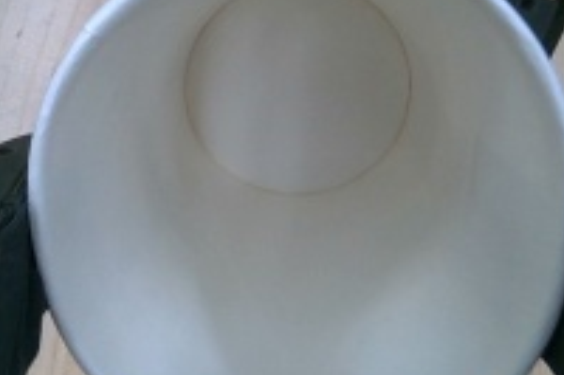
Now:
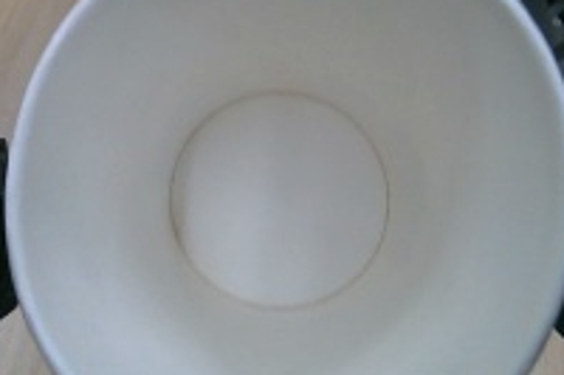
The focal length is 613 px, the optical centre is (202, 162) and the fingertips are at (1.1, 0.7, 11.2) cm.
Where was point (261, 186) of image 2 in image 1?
[281, 86]
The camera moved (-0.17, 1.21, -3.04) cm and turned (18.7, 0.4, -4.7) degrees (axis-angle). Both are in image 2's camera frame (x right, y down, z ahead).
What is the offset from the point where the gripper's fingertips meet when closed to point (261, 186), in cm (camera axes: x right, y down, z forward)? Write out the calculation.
Same point in image 1: (281, 86)
Lens distortion: small
With the camera's turn undone = (281, 86) rotated by (-18.7, -0.4, 4.7) degrees = (275, 295)
Parallax in y = 295 - 186 = 109 px
Pixels from centre = 295 - 162 = 133 px
Depth = (focal length · move down - pixels from centre · move ahead) / parallax = (613 · 1.21 - 133 · (-3.04)) / 109 = (741.73 - (-404.32)) / 109 = 1146.05 / 109 = 10.5 cm
Right of the camera = (x - centre x) · depth / focal length = (261 - 202) · 10.5 / 613 = 1.0 cm
Down from the camera = (y - centre y) · depth / focal length = (186 - 162) · 10.5 / 613 = 0.4 cm
Offset = (right, down, depth) - fingertips = (1.0, 0.4, 10.5) - (1.1, 0.7, 11.2) = (-0.1, -0.3, -0.7) cm
If I closed now, would that point be between the fingertips? yes
